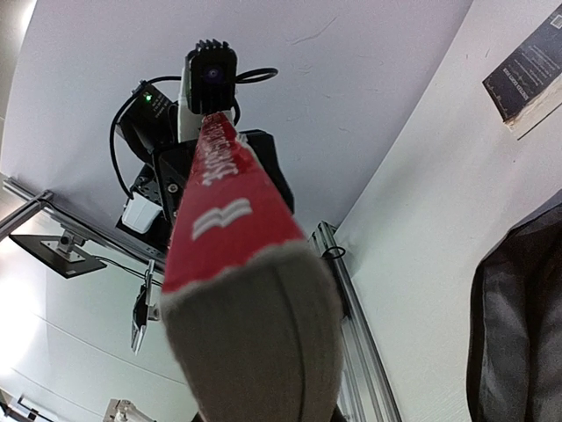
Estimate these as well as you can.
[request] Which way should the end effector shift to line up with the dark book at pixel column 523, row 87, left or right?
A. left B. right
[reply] B
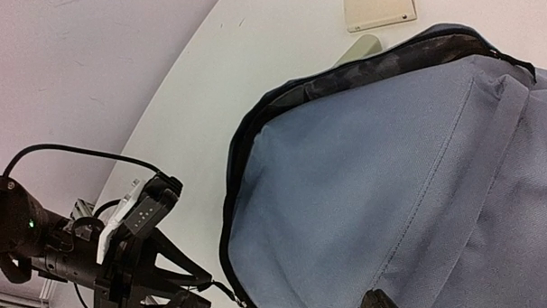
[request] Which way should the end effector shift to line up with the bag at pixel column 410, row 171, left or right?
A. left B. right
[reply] B
